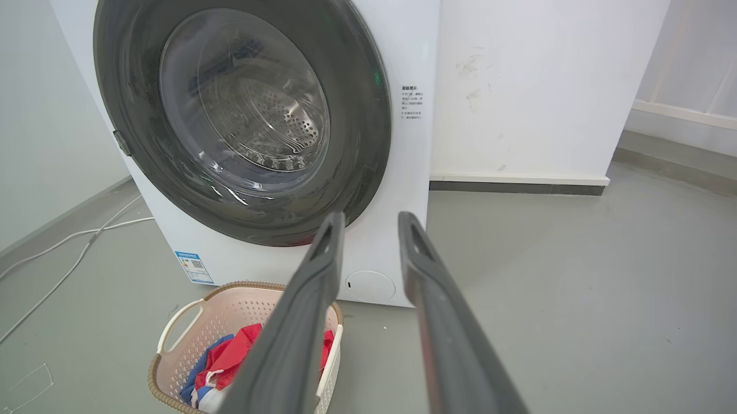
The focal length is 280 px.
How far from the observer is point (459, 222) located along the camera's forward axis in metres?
0.994

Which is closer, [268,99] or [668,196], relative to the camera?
[268,99]

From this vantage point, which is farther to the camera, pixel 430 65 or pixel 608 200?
pixel 608 200

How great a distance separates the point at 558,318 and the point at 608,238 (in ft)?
1.324

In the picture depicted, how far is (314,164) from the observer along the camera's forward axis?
1.701 ft

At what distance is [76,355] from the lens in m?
0.641

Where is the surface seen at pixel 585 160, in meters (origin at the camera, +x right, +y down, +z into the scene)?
(0.790, -0.160, 1.006)

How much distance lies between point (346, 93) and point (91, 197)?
1351mm

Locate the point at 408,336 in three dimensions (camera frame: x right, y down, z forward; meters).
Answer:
(0.096, 0.300, 0.644)

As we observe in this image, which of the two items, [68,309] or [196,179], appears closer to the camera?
[196,179]

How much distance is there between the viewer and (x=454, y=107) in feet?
3.212

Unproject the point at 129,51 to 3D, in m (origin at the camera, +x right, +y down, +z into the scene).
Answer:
(-0.366, -0.237, 0.425)

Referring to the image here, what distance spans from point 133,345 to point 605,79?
4.966ft

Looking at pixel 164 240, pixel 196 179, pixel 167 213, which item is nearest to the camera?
pixel 196 179

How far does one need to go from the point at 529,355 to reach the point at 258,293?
0.592 metres

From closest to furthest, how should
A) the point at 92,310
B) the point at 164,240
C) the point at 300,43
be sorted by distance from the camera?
the point at 300,43
the point at 92,310
the point at 164,240

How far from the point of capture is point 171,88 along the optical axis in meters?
0.487

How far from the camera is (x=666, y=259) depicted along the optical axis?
77.5 cm

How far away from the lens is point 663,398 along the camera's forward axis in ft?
1.634

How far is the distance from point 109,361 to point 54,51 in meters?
1.093

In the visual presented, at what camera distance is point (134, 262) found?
2.982 feet

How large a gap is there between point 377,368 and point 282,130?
51.4cm

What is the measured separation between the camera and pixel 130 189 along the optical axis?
4.336 ft
